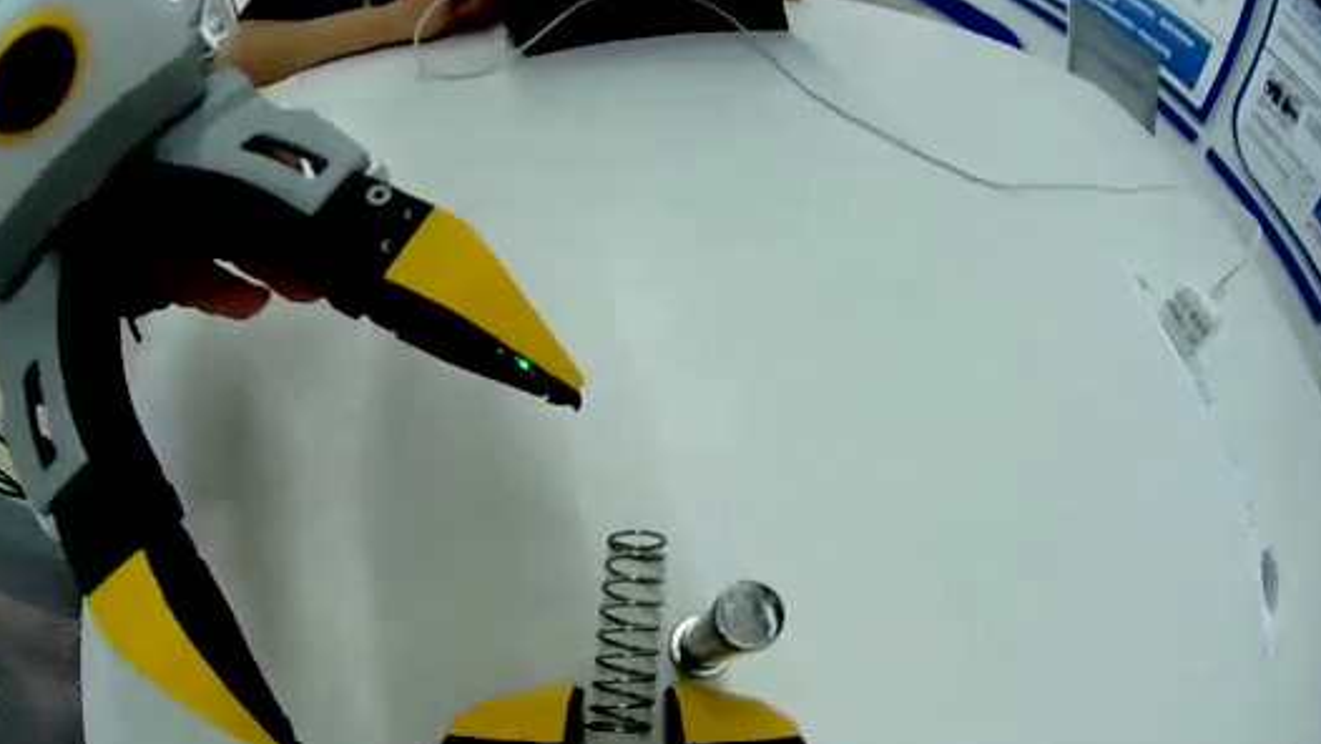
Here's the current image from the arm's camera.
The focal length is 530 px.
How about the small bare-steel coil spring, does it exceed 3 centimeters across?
No.

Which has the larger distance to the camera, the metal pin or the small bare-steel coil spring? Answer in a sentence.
In terms of distance to the camera, between the metal pin and the small bare-steel coil spring the larger belongs to the small bare-steel coil spring.

